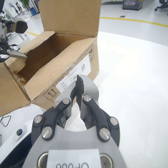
- which is nearer, the surface at (101,138) or the box @ (67,63)
a) the surface at (101,138) b) the box @ (67,63)
- a) the surface at (101,138)
- How far into the scene is the surface at (107,56), counting from the camera?
a) 385 millimeters b) 207 millimeters
- a) 385 millimeters
- What depth would a depth sensor at the camera report for the surface at (93,115)?
a) 146 millimeters b) 101 millimeters c) 49 millimeters d) 70 millimeters
- d) 70 millimeters
- Can you estimate how far the box @ (67,63) is from the surface at (3,140)?
a) 2257 millimeters b) 1476 millimeters
- b) 1476 millimeters
- Would you say the surface at (3,140) is behind the surface at (138,22), depth-wise, from the camera's view?
a) No b) Yes
- a) No
- The surface at (103,113) — depth?
a) 76 millimeters b) 145 millimeters
- a) 76 millimeters
- Quick one: depth of the surface at (125,59)?
a) 352 millimeters b) 168 millimeters c) 80 millimeters
- a) 352 millimeters
- Not the pixel distance, the real one: how far is the surface at (138,22) from the surface at (103,113)?
a) 654 millimeters b) 2268 millimeters c) 1218 millimeters
- b) 2268 millimeters
